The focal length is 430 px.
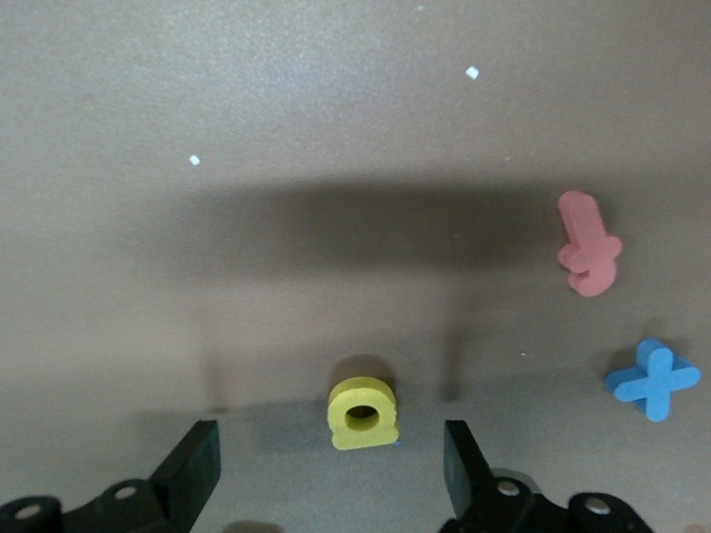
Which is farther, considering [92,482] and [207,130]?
[92,482]

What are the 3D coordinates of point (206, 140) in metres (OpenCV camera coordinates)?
(-0.046, -0.040, 0.130)

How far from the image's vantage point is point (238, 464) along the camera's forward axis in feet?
0.540

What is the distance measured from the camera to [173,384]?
154 mm

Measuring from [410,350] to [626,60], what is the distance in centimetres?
11.2

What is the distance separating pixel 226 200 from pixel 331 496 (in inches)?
4.80

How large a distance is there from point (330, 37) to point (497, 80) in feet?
0.166

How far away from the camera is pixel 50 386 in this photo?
152 millimetres

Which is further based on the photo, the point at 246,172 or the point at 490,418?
the point at 490,418

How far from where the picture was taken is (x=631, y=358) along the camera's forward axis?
0.156 m

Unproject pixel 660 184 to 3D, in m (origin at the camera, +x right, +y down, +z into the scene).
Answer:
(0.097, -0.028, 0.138)

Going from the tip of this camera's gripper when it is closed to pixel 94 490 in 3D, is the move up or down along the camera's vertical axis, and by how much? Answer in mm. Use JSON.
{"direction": "down", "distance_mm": 23}

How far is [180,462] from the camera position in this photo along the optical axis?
0.123 meters

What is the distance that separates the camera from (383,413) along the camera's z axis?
0.154 metres

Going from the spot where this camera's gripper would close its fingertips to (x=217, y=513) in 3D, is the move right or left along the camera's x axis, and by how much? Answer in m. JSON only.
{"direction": "left", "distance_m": 0.047}

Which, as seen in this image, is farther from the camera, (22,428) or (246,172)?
(22,428)

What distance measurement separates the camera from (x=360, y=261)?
0.142 metres

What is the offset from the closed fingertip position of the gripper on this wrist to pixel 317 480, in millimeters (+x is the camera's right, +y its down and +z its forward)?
(-6, 20, 4)

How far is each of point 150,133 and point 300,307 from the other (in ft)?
0.232

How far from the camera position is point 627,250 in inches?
5.67

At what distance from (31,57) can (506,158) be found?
0.142 metres

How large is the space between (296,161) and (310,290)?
4.2 centimetres

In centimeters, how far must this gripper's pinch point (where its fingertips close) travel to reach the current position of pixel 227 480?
4.5

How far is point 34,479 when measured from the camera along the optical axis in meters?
0.163

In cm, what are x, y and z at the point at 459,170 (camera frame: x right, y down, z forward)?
(3.1, -3.2, 13.5)
